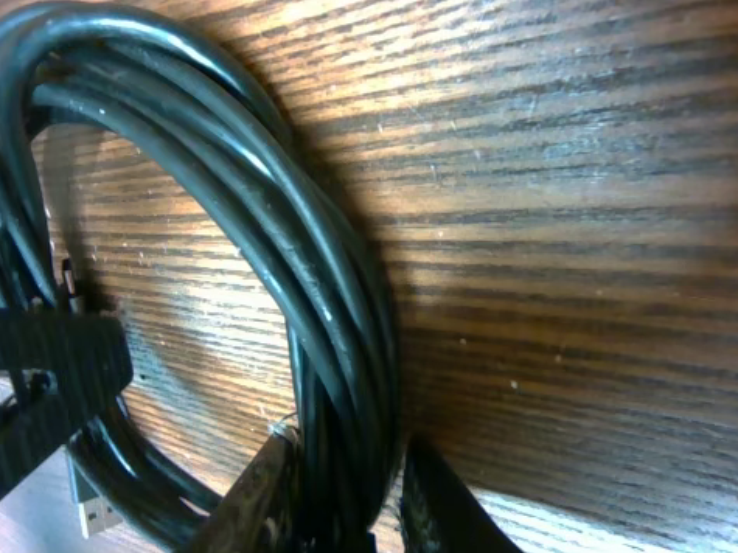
Is the spot at (19, 44) less than 4 centimeters from the camera? Write 1 for yes and 0 for no.
0

Could you estimate how far the spot at (319, 532) is from the camera?
9.1 centimeters.

Range to the spot at (372, 53)?
7.1 centimeters.

Which is further into the scene, the spot at (424, 182) or the spot at (123, 230)?
The spot at (123, 230).

The spot at (123, 230) and the spot at (319, 532): distance?
8.1 centimeters.

What is the depth value of the spot at (376, 93)?
7.3 centimeters.

The spot at (372, 53) to the spot at (612, 429), how far?
6.5 centimeters.

What is the true 3D distance from the spot at (19, 44) to the spot at (424, 182)?
8.2 centimeters.

